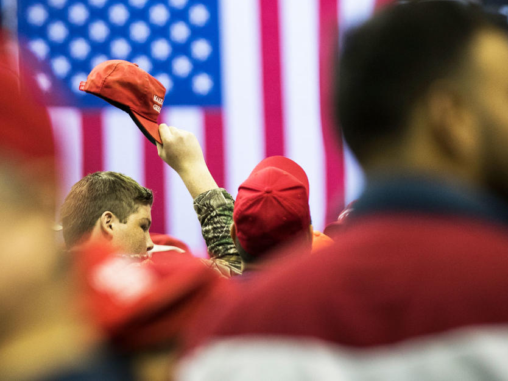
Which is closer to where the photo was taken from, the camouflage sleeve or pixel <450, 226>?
pixel <450, 226>
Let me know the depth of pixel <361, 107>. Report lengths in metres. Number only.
2.3
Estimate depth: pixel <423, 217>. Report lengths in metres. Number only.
2.2
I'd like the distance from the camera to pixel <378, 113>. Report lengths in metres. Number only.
2.2
